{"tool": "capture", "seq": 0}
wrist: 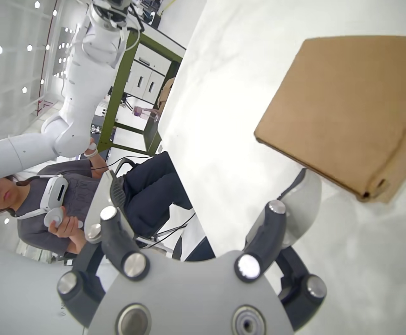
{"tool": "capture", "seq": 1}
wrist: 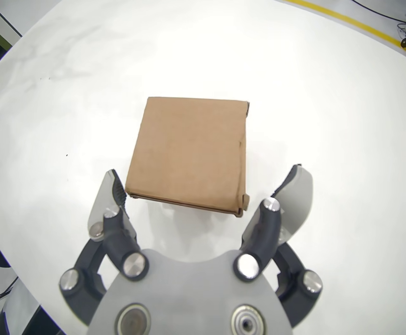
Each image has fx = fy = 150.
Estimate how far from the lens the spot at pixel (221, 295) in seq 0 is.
The z-distance from the camera to the spot at pixel (221, 295) in seq 0 is 5.1 cm.
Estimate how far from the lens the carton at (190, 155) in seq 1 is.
The picture puts the carton at (190, 155) in seq 1 at a depth of 10.8 cm.
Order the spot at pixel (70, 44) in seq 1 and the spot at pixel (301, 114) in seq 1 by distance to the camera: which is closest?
Looking at the spot at pixel (70, 44) in seq 1 and the spot at pixel (301, 114) in seq 1, what sits nearer the lens is the spot at pixel (301, 114) in seq 1.
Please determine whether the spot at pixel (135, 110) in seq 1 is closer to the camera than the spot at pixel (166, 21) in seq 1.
Yep
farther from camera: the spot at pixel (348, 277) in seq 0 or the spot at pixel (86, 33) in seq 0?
As for the spot at pixel (348, 277) in seq 0 and the spot at pixel (86, 33) in seq 0, the farther away is the spot at pixel (86, 33) in seq 0.
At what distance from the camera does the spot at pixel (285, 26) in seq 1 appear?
Seen from the camera, the spot at pixel (285, 26) in seq 1 lies at a depth of 24.8 cm.
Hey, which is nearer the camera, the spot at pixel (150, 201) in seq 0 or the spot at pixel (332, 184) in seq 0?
Checking the spot at pixel (150, 201) in seq 0 against the spot at pixel (332, 184) in seq 0, the one with less depth is the spot at pixel (332, 184) in seq 0.
